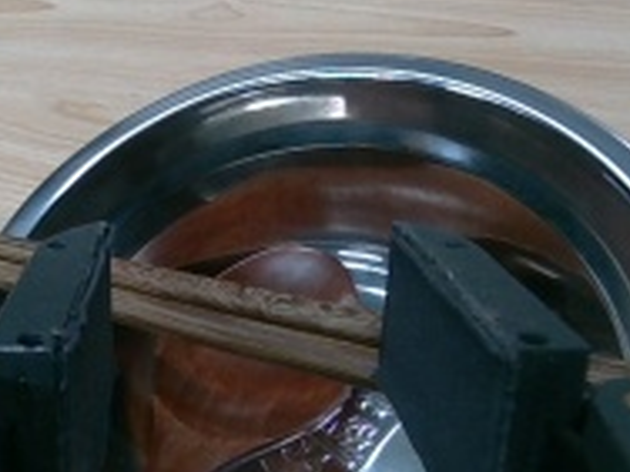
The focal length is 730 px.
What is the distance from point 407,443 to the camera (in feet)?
0.527

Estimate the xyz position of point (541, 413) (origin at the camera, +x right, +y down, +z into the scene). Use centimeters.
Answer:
(2.1, 1.7, 7.5)

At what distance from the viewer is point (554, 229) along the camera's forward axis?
15.3 centimetres

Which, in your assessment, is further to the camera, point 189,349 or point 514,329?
point 189,349

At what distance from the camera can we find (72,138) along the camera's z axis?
9.31 inches

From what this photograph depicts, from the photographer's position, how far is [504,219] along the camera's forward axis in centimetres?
16.1

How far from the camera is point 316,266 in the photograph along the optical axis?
0.172 metres

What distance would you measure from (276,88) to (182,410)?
0.075 m

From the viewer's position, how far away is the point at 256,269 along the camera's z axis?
173 millimetres

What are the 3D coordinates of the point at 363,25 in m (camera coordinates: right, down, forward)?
(0.015, -0.072, 0.253)

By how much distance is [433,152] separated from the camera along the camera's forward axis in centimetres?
16.5

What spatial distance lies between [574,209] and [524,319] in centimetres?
7.6

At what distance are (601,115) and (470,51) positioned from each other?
0.145 ft

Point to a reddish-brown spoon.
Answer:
(236,369)

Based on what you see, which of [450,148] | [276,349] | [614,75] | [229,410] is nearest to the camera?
[276,349]

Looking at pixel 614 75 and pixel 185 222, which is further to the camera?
pixel 614 75

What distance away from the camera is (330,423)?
6.38 inches

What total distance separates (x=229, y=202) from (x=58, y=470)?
11.0 centimetres
